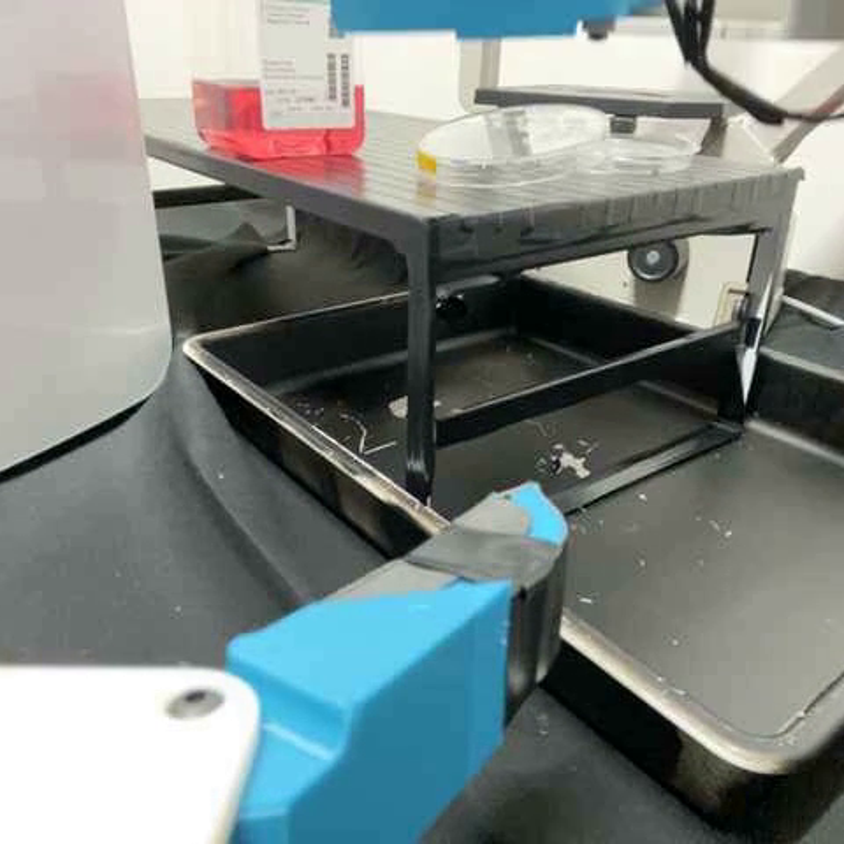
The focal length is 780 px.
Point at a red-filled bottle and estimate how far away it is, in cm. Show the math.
Pixel: (278, 92)
Edges: (193, 81), (355, 75)
Size in pixels = √((355 - 193)² + (81 - 75)²) = 162 px
Physical size ≈ 8.7 cm
Depth = focal length × physical size / size in pixels = 780 × 8.7 / 162 = 41.9 cm
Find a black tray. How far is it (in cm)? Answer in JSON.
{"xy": [758, 584], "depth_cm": 34.8}
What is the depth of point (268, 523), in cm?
35.4
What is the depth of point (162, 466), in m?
0.405
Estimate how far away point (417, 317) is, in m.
0.294
